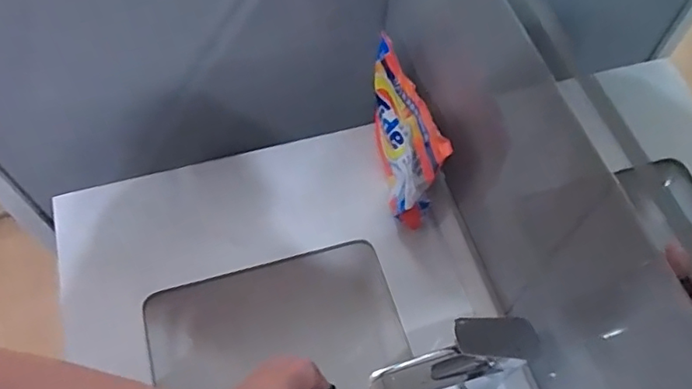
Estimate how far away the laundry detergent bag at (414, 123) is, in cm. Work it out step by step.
Edges: (383, 34), (422, 219)
Actual size ~ 23.5 cm
Size in the image = sqrt((422 - 383)**2 + (219 - 34)**2) = 189 px
Focal length ~ 550 px
Distance = focal length * actual size / size in the image = 550 * 23.5 / 189 = 68.4 cm
